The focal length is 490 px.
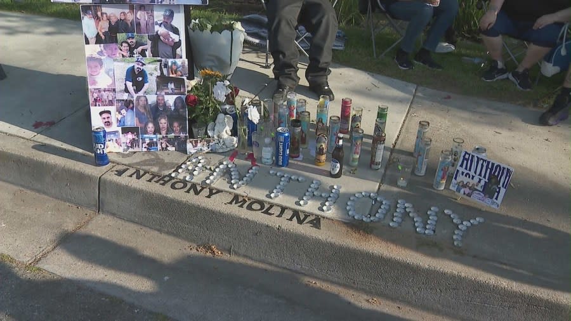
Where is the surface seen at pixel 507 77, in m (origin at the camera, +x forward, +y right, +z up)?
(5.02, 2.25, 0.85)

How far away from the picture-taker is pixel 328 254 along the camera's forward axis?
286 cm

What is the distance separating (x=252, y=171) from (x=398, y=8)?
9.01 ft

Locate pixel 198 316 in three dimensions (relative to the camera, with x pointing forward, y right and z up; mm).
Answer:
(2635, -462, -830)

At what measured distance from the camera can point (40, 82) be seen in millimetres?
4562

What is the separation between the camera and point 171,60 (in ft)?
11.1

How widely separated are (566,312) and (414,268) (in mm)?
784

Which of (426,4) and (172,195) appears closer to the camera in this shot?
(172,195)

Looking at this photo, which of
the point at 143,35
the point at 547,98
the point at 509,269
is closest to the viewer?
the point at 509,269

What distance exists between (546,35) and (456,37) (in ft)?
4.76

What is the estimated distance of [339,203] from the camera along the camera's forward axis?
3.13 metres

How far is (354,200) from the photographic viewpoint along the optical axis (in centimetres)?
316

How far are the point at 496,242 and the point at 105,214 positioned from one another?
8.26ft

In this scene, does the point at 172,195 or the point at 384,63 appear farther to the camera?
the point at 384,63

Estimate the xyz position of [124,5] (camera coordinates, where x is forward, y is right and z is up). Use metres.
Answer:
(3.24, -1.06, 1.02)

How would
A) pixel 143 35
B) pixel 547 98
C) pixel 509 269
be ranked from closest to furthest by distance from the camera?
pixel 509 269, pixel 143 35, pixel 547 98

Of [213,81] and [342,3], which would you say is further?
[342,3]

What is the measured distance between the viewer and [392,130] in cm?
402

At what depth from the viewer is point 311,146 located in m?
3.76

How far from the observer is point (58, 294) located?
273cm

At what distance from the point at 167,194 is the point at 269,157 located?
29.4 inches

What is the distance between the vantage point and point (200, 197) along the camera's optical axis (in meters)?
3.14

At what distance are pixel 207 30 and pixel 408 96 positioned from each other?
76.0 inches
